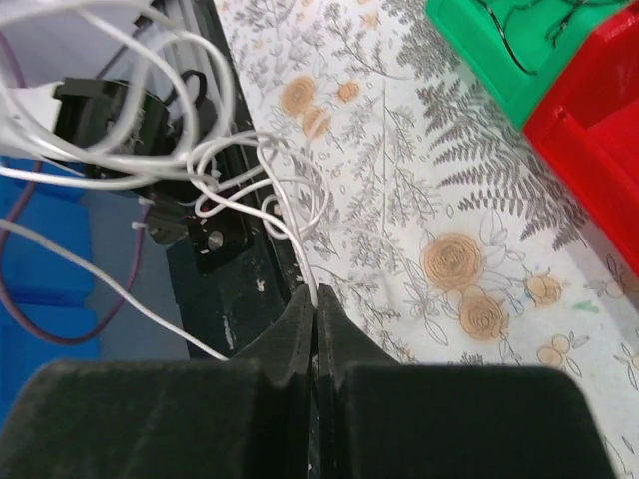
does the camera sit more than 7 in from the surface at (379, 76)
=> Yes.
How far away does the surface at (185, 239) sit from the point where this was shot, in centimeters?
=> 41.5 cm.
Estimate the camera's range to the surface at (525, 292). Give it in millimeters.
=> 238 mm.
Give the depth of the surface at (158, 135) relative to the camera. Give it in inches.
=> 12.5 in.
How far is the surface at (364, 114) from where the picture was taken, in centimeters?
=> 32.6 cm.
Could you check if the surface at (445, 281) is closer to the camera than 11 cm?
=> No.
